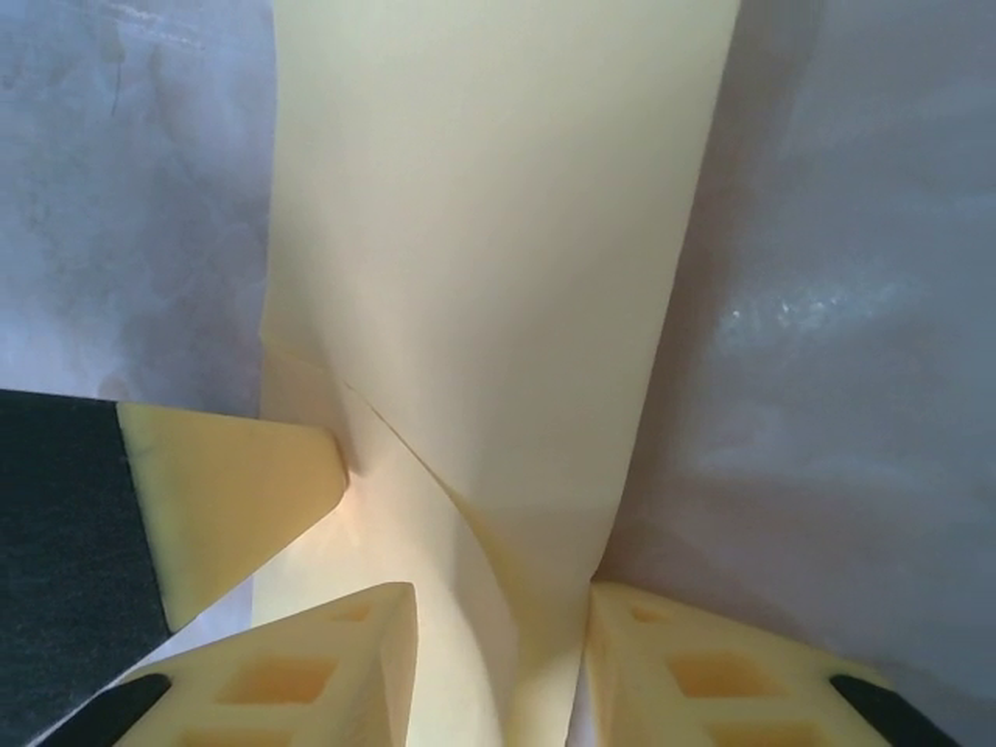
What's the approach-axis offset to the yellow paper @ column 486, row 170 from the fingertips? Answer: 1.0 in
